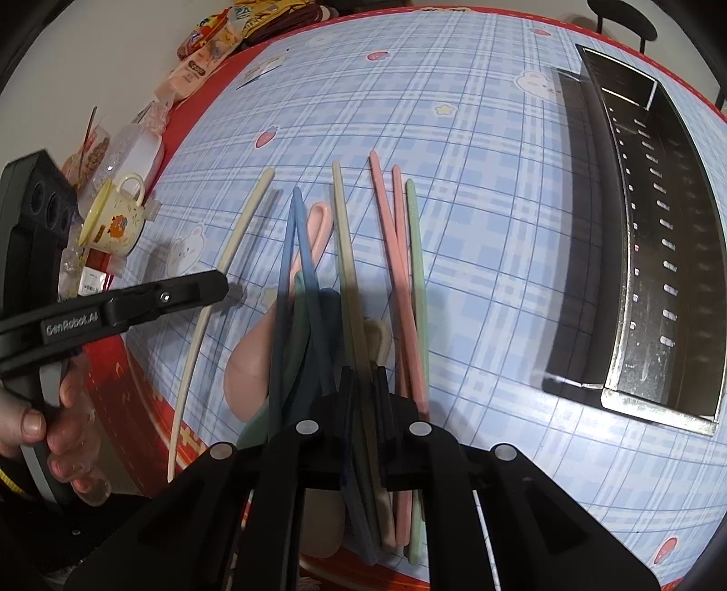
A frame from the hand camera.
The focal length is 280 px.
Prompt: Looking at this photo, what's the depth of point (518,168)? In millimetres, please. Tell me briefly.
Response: The depth is 140 mm.

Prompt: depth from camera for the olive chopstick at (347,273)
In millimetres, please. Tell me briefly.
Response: The depth is 156 mm.

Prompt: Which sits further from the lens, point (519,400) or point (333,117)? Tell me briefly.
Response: Point (333,117) is the farther one.

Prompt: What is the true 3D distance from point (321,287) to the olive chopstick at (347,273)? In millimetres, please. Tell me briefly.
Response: That's roughly 21 mm.

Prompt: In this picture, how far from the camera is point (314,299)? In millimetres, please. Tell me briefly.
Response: Its depth is about 156 mm.

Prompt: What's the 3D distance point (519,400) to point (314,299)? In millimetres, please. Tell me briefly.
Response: Best guess: 121 mm.

